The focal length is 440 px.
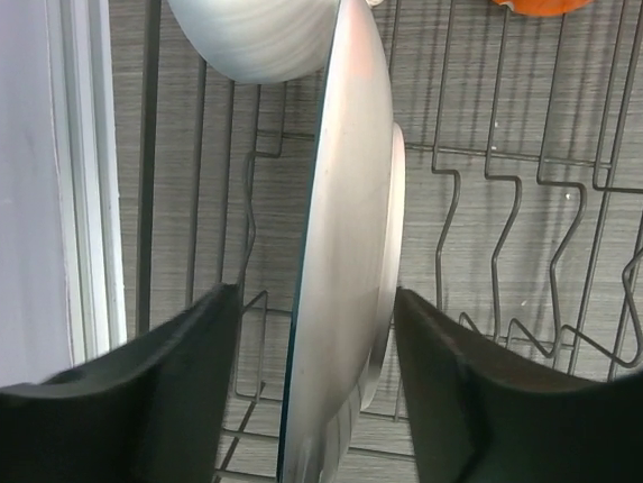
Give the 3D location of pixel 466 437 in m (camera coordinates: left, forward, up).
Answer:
(-0.025, 0.075, -0.034)

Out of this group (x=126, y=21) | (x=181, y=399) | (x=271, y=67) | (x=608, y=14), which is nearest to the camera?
(x=181, y=399)

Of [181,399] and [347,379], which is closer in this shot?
[181,399]

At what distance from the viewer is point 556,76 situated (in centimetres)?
25.8

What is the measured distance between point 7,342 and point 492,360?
0.315 meters

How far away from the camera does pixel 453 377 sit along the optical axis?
0.082 meters

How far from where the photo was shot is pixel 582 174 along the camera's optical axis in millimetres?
267

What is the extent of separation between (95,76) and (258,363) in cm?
22.1

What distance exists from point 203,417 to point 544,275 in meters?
0.246

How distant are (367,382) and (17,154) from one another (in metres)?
0.283

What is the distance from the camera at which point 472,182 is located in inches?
10.78

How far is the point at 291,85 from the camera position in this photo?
27.4 cm

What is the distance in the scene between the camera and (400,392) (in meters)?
0.295

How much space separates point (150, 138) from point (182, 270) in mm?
88

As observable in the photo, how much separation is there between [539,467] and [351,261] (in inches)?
2.34

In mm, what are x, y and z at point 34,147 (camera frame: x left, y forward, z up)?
(197, 300, 64)

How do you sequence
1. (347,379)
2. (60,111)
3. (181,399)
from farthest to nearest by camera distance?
(60,111) > (347,379) > (181,399)

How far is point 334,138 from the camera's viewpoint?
0.098m

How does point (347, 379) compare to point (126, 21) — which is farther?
point (126, 21)

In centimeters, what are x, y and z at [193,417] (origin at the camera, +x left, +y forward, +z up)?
(2.8, 9.5, -3.8)

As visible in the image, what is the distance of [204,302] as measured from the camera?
12.2 cm

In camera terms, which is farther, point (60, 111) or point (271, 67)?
point (60, 111)

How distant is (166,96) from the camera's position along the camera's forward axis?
0.281 m
